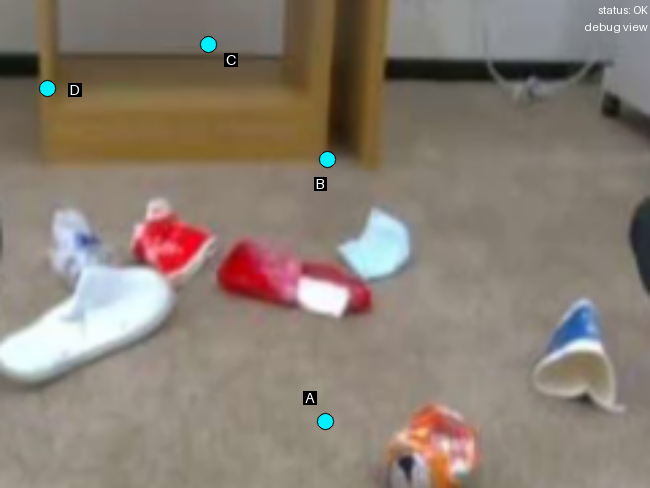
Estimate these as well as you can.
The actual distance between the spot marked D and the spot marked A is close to 0.86 metres.
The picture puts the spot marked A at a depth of 0.89 metres.
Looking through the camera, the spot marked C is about 2.06 metres away.
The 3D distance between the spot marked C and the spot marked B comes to 0.61 metres.
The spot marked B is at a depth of 1.63 metres.
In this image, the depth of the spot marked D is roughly 1.44 metres.
